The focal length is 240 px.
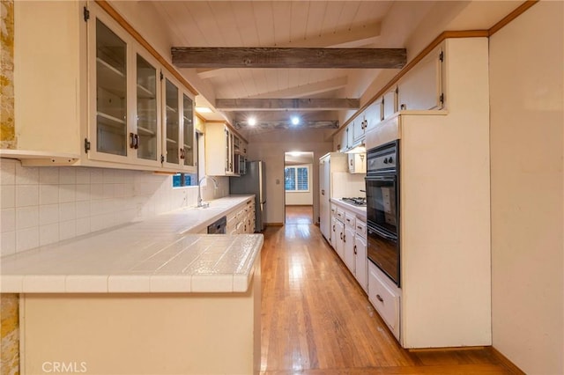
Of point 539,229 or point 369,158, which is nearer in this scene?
point 539,229

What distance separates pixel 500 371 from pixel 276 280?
2048 millimetres

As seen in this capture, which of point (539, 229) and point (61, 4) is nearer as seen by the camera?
point (61, 4)

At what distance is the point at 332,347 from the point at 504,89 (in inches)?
84.0

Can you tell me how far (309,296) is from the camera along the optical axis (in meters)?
2.57

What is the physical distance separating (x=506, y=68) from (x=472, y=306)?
63.6 inches

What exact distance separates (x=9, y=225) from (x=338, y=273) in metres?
3.05

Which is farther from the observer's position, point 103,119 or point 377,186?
point 377,186

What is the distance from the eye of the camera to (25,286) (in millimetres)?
829

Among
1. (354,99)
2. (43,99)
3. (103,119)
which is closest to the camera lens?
(43,99)

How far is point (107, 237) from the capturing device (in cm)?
141

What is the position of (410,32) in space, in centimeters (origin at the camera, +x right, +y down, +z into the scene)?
(111, -135, 208)

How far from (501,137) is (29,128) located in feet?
8.77

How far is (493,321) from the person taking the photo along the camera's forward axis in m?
1.67

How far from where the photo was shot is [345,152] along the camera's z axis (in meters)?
4.30

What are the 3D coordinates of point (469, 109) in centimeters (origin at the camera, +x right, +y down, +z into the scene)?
(131, -55, 168)

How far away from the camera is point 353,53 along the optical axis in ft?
7.31

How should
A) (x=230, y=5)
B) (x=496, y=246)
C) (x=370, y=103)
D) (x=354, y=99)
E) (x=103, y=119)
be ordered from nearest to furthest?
(x=103, y=119)
(x=496, y=246)
(x=230, y=5)
(x=370, y=103)
(x=354, y=99)

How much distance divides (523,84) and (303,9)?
5.63 feet

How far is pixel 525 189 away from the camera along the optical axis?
142 cm

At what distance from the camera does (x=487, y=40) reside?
5.43ft

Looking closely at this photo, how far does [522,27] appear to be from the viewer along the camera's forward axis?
142 centimetres

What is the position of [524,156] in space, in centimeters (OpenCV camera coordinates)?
(144, -19, 142)
